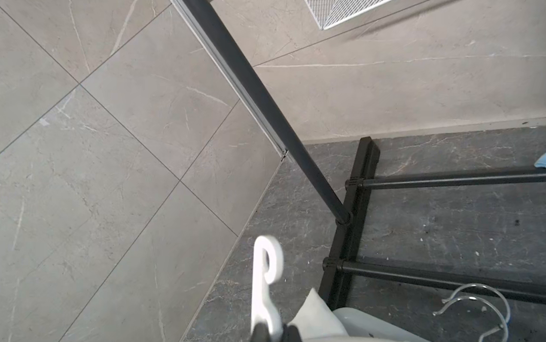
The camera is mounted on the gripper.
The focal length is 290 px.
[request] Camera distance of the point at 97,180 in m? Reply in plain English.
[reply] Somewhere near 0.542 metres.
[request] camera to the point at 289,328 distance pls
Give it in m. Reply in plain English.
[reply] Approximately 0.088 metres.
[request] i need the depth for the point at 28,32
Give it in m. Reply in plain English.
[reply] 0.475 metres or so.
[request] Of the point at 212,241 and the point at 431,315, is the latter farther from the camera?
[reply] no
